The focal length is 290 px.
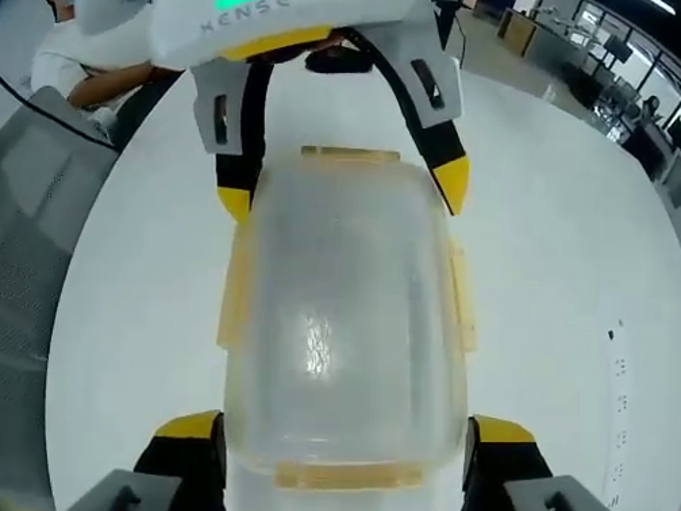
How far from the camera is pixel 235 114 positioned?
12.1 cm

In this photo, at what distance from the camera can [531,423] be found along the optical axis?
162 mm

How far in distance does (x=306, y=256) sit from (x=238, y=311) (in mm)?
42

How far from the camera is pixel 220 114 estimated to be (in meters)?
0.124

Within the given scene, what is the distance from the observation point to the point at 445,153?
0.423 ft

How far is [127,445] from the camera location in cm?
13.4

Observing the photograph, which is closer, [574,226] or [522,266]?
[522,266]

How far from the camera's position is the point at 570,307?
0.213m

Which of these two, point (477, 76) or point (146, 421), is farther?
point (477, 76)

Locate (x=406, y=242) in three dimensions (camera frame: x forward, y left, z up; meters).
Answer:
(0.138, -0.032, 0.007)

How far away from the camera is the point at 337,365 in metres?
0.110

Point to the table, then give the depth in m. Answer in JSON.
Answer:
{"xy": [556, 285], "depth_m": 0.223}

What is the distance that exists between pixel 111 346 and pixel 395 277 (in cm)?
22.6

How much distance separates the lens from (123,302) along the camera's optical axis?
0.616 ft

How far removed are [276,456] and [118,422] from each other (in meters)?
0.160

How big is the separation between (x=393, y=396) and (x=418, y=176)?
4.71 inches

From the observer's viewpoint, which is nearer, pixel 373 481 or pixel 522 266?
pixel 373 481

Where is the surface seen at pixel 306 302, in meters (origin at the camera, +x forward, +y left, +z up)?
(0.123, 0.015, -0.020)
